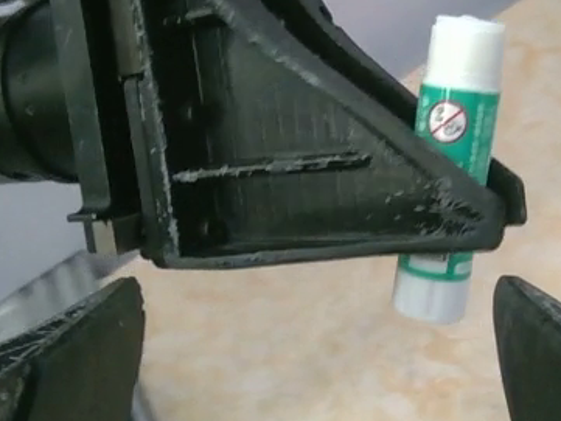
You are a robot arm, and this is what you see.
> Relative to the camera, is the spot at (512,414) nearer than the spot at (386,42)? Return a boolean.
True
> Which sits further from the lens, the spot at (367,340) or the spot at (73,39)?
spot at (367,340)
> what is distance between the spot at (512,414) and the spot at (524,45)
Report lengths in millimeters.
721
> Checking: how far is the spot at (524,45) from my camera right now, in millimeters?
766
> Measure how far the spot at (386,42) and the spot at (554,50) are from each other. Report lengths in millimeters.
212
> what is distance between the spot at (73,39) and the spot at (367,340)
Report lengths in millimeters.
468
> How far into the scene is the spot at (554,50), counting from the camera, in millimeters?
742
